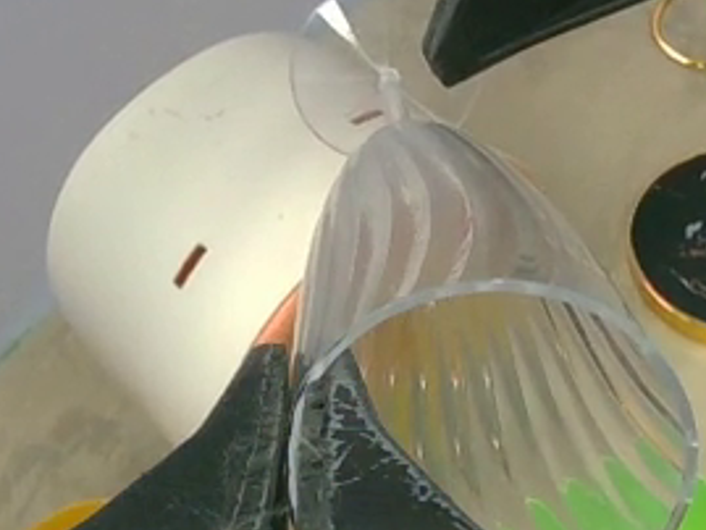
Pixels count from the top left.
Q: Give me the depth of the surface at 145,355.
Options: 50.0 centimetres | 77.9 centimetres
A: 50.0 centimetres
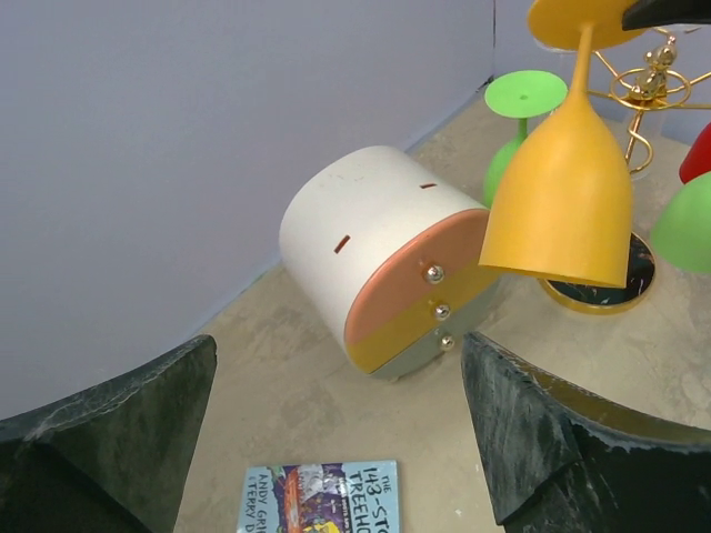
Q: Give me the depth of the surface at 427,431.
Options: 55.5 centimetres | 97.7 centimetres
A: 55.5 centimetres
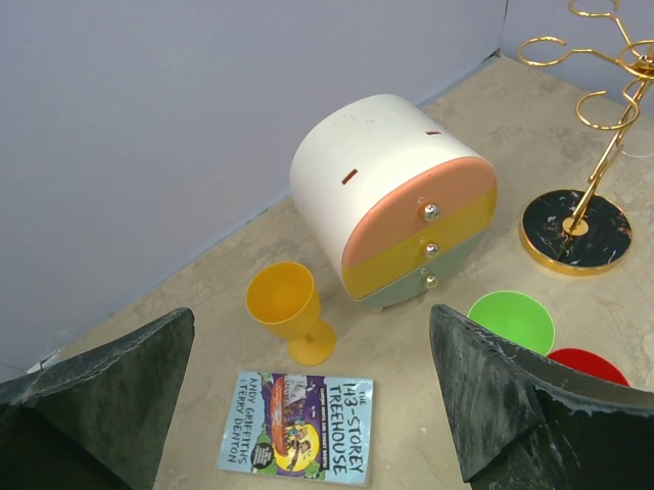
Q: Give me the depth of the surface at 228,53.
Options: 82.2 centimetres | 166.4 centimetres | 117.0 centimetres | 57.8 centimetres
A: 57.8 centimetres
